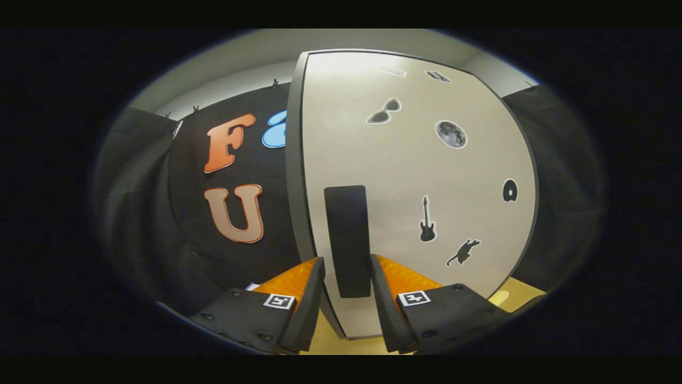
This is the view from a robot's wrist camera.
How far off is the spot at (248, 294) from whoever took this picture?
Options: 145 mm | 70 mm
70 mm
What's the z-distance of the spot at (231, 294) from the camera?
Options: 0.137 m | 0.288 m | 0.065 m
0.065 m
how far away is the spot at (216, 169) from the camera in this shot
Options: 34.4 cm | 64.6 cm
64.6 cm
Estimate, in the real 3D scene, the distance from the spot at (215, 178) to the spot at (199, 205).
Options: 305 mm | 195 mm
195 mm
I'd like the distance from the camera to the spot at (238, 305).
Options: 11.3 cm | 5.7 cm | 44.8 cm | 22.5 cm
5.7 cm
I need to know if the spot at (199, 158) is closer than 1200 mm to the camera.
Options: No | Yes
Yes
